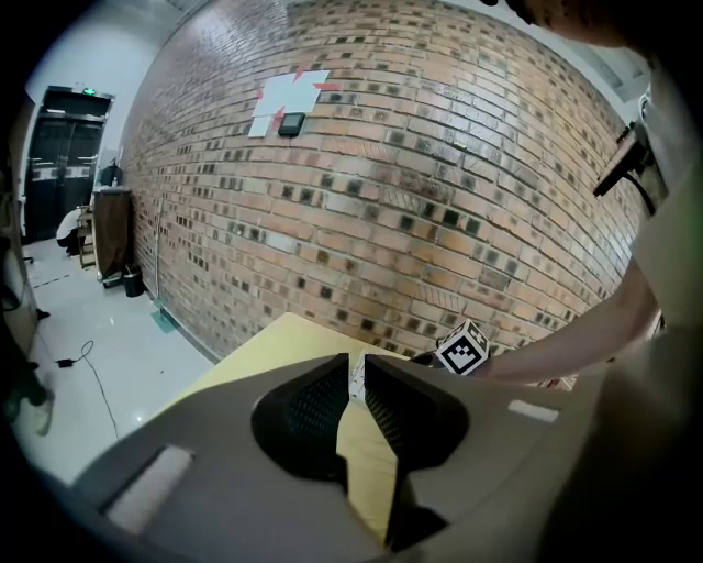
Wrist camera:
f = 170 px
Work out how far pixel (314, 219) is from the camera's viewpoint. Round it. 21 in
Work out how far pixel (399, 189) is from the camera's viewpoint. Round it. 18 in
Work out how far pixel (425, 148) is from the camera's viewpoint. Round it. 16 in
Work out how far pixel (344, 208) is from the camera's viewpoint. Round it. 19 in
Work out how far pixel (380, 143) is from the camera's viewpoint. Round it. 16 in
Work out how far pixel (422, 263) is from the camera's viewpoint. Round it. 19 in
